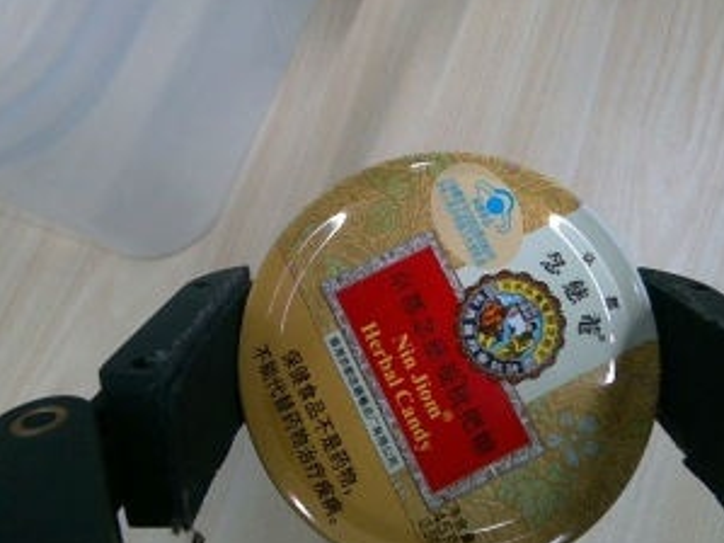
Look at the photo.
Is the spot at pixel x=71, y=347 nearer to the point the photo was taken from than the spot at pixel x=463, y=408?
No.
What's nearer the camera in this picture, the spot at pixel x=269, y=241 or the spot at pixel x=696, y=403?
The spot at pixel x=696, y=403.
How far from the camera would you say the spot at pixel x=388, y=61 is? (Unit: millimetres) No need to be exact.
About 215 mm.
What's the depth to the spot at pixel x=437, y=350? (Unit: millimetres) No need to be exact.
About 81 mm.
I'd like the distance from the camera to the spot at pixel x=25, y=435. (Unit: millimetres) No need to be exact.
About 64 mm.
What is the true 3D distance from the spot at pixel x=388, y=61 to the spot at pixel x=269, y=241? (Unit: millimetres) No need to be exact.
About 89 mm.
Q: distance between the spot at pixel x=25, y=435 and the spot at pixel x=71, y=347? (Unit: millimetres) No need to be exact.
About 147 mm.
